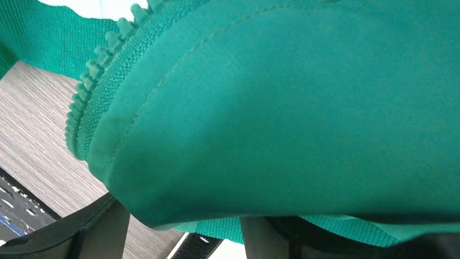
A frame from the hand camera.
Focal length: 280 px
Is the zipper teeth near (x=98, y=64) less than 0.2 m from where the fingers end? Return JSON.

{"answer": true}

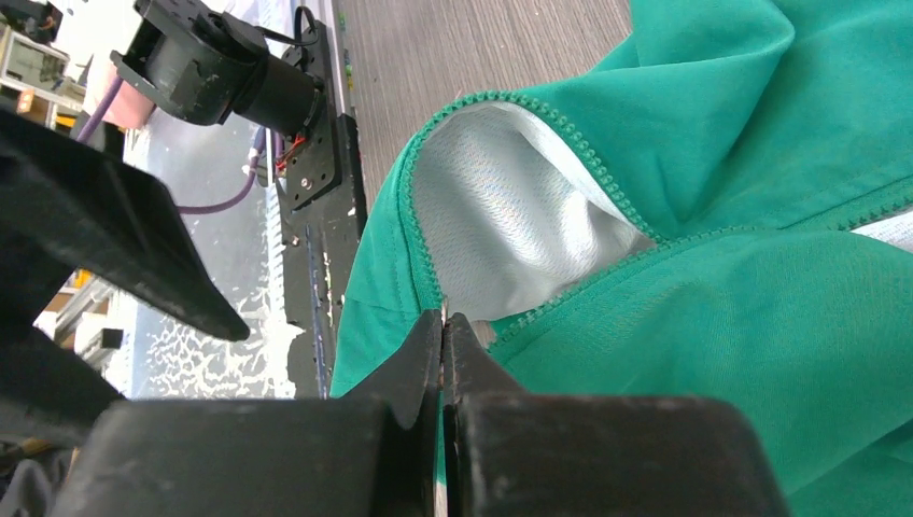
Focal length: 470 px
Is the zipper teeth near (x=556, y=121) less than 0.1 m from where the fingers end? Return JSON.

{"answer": true}

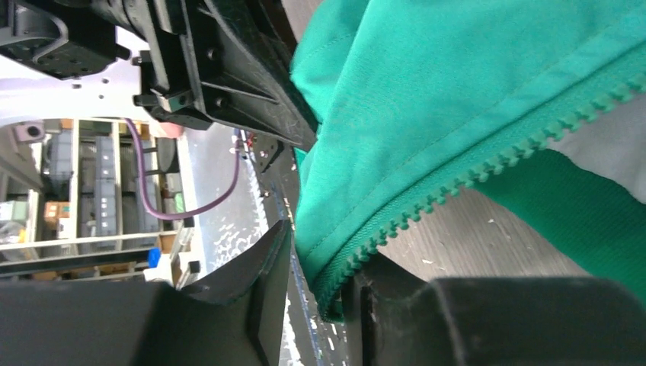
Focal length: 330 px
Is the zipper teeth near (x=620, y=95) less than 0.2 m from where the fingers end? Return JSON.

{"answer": true}

